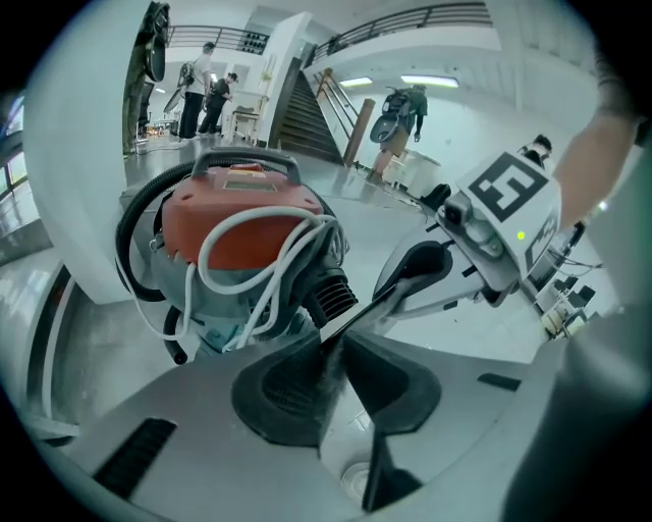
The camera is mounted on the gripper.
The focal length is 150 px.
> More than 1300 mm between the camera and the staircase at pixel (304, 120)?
Yes.
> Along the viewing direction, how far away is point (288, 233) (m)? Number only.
0.142
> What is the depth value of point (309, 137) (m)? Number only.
2.247
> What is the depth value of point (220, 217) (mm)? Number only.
114
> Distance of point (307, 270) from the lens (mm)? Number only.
153
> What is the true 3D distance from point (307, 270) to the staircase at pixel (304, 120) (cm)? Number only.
335.5
